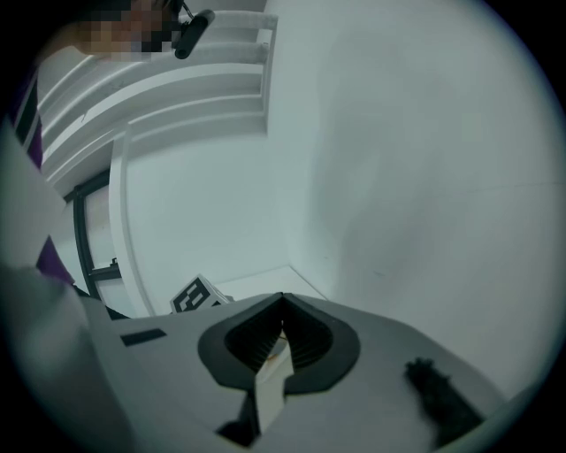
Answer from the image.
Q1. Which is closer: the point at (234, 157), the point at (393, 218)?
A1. The point at (393, 218)

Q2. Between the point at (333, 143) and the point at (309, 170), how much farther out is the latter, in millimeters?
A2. 127 mm

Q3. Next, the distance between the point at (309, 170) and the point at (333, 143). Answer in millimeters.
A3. 134 mm

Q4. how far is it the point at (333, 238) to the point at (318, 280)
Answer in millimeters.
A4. 212 mm

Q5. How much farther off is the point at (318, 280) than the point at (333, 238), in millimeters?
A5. 116 mm

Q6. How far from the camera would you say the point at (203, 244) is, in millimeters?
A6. 667 mm

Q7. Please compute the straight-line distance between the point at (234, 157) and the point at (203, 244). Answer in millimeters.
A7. 549 mm

